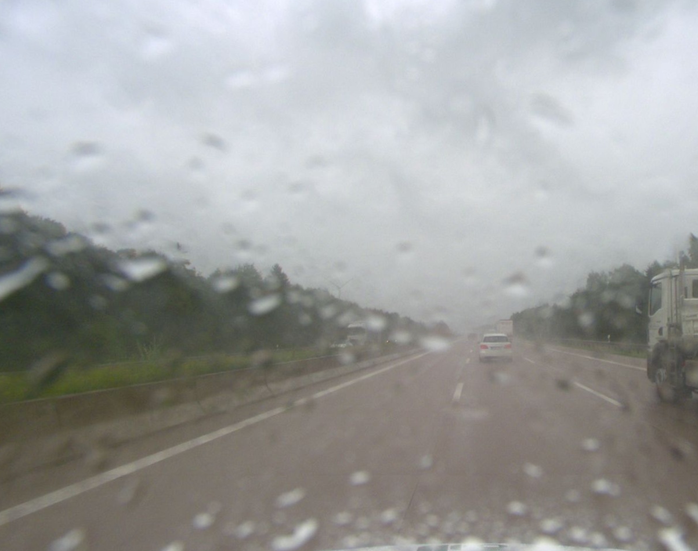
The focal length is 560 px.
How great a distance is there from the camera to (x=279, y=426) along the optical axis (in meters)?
9.56

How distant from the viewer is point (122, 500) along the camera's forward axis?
5607mm

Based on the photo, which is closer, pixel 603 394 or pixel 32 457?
pixel 32 457

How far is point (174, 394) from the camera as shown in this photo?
1056 cm

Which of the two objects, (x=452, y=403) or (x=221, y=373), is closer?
(x=452, y=403)

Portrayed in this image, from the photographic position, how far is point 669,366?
35.0ft

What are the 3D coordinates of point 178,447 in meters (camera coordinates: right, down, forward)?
(-2.24, 2.36, 8.11)

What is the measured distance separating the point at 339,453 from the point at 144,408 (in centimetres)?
376

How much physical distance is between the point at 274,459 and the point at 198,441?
198cm

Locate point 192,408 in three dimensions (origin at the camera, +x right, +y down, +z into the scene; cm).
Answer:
(-271, 242, 1077)

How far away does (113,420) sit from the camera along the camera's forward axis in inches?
345

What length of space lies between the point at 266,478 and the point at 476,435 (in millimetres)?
3223

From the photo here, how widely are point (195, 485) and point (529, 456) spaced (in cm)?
380

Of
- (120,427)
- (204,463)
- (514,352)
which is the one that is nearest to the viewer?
(204,463)

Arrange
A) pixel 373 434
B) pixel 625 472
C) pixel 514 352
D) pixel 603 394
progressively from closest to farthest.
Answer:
pixel 625 472 < pixel 373 434 < pixel 603 394 < pixel 514 352

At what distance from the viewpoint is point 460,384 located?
16.4 meters

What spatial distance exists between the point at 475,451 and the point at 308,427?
3559mm

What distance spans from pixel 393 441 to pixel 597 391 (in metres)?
7.67

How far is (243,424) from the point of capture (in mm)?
10079

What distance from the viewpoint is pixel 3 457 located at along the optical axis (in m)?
6.88

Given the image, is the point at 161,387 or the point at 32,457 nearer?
the point at 32,457

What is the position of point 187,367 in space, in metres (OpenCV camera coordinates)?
(-2.94, 1.78, 11.43)

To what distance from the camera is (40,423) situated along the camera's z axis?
7621mm
